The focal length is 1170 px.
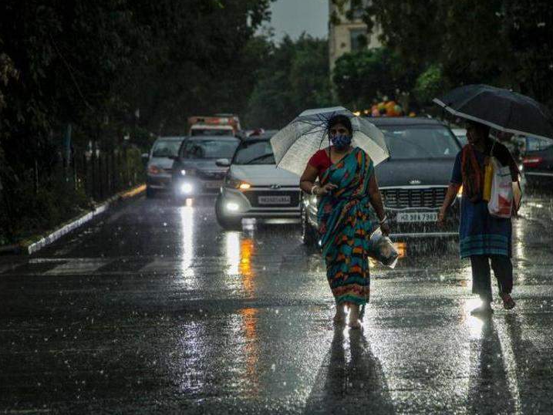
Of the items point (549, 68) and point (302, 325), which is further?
point (549, 68)

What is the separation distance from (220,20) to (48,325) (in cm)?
4092

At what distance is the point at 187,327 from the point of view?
9.70 metres

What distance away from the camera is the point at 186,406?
651 cm

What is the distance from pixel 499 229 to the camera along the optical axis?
32.1 ft

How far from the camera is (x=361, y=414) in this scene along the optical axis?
620 cm

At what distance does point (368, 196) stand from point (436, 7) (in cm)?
2044

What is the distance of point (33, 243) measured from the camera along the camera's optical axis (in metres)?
18.8

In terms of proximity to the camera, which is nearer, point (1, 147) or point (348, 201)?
point (348, 201)

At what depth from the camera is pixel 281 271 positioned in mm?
14345

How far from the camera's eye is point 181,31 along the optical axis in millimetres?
44962

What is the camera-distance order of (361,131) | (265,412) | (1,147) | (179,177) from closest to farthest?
(265,412)
(361,131)
(1,147)
(179,177)

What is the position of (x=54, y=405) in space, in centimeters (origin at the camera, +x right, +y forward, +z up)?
(-125, 661, -111)

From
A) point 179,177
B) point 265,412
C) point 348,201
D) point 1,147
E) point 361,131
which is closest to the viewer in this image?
point 265,412

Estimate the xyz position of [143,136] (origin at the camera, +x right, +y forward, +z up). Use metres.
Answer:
(-6.11, 54.01, 3.28)

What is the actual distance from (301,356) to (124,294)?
14.7 feet

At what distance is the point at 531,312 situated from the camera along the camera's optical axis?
1017 cm

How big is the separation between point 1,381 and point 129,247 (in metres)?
11.2

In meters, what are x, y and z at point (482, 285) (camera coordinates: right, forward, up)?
(1.75, 9.90, -0.66)

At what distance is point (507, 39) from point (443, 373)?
93.7 feet

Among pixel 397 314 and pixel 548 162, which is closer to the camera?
pixel 397 314

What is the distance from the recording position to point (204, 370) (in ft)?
25.1

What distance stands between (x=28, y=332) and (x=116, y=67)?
13.4 m
